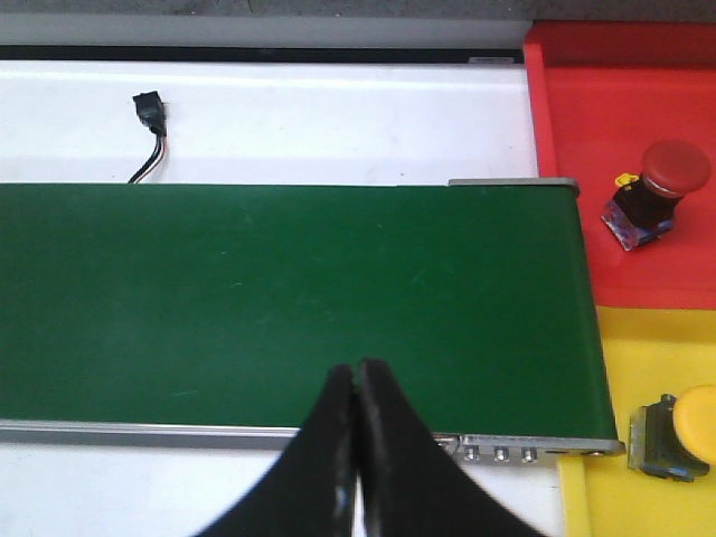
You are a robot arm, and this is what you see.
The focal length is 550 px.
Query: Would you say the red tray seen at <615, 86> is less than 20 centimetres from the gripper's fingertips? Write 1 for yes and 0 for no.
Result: 0
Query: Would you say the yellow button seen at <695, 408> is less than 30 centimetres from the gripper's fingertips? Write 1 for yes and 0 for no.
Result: 1
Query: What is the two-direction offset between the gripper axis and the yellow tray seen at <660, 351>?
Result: 19.1 centimetres to the right, then 11.1 centimetres down
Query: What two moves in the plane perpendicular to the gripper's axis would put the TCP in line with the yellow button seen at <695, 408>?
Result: 16.0 centimetres to the right, then 9.2 centimetres down
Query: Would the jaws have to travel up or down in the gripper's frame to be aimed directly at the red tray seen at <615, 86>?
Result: up
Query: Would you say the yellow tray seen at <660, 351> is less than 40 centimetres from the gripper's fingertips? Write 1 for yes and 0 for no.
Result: 1
